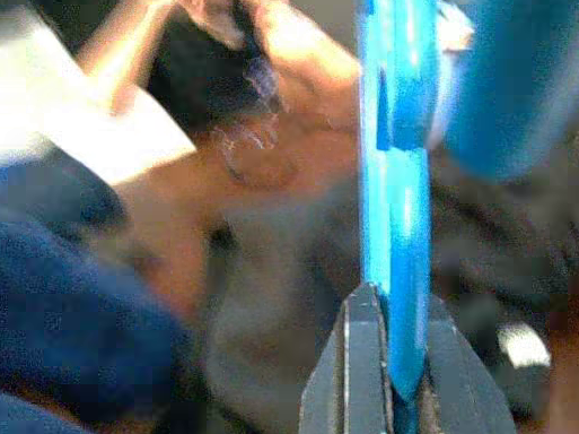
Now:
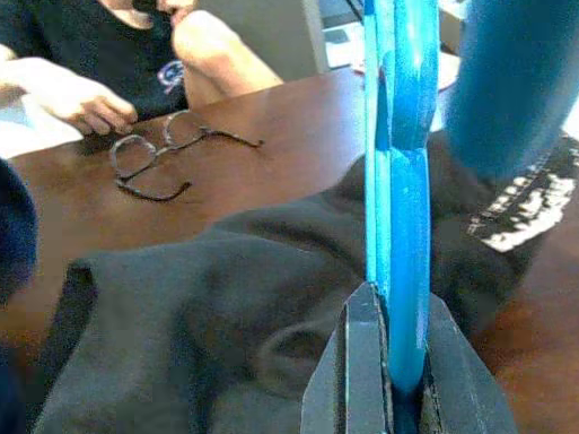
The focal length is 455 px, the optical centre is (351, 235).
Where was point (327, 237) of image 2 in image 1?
hidden
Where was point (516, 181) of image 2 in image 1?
out of view
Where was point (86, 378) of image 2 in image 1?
[236, 318]
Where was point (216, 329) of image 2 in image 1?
[342, 269]
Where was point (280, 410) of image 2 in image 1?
hidden
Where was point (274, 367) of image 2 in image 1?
hidden
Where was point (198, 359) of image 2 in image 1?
[329, 296]
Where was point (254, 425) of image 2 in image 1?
hidden
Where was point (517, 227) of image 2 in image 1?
out of view
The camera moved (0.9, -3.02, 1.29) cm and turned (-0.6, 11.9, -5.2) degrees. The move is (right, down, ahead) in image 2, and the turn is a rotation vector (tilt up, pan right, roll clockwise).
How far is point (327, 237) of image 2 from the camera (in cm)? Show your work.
Match in image 1: hidden, so can't triangulate
Depth by eye ≈ 27.1 cm
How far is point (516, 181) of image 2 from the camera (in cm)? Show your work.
Match in image 1: out of view, so can't triangulate
Depth by eye ≈ 22.0 cm
